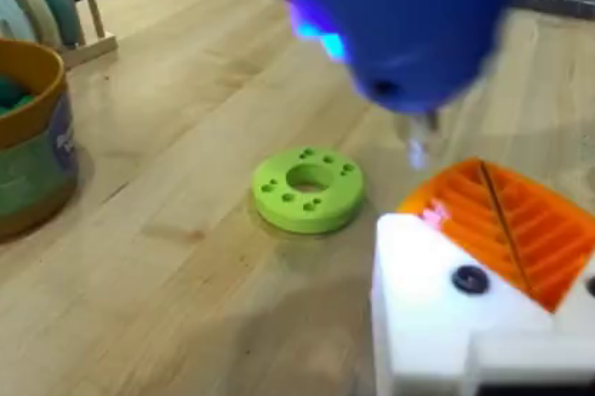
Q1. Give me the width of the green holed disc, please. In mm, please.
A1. Approx. 84 mm.

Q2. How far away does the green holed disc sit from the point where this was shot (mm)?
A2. Approx. 427 mm.

